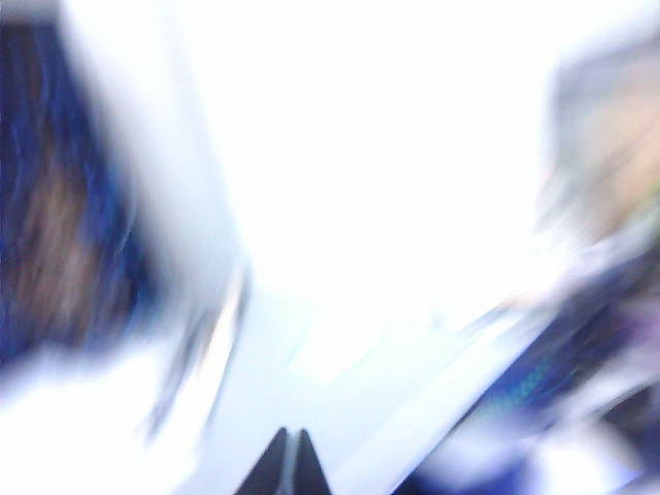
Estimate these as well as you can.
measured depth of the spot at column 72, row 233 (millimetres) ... 563
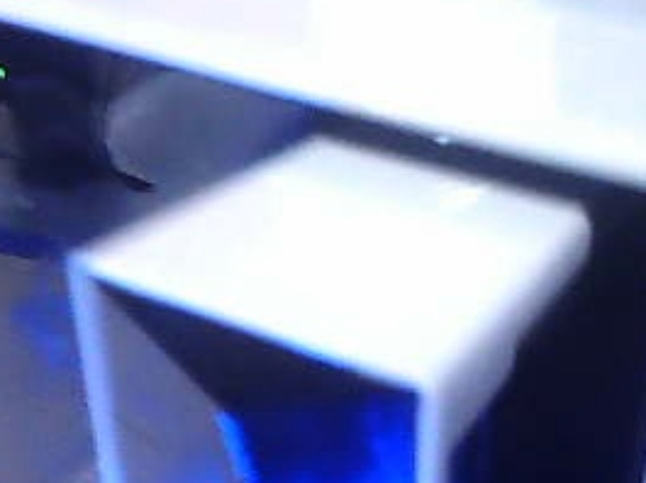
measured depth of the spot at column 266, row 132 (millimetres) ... 129
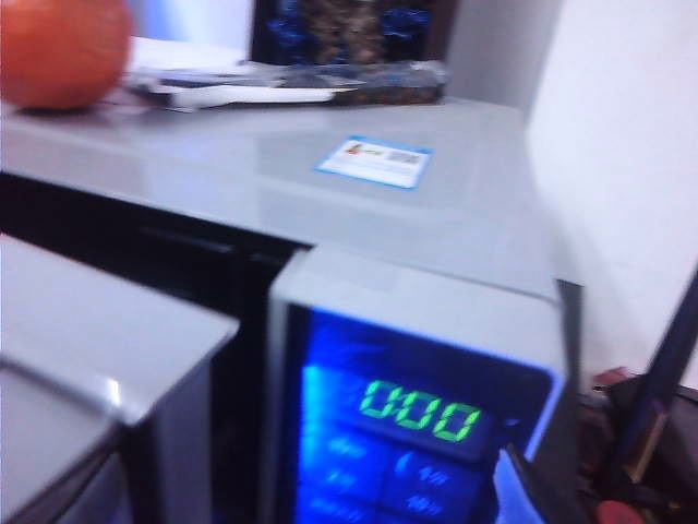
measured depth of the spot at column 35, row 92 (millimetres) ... 217
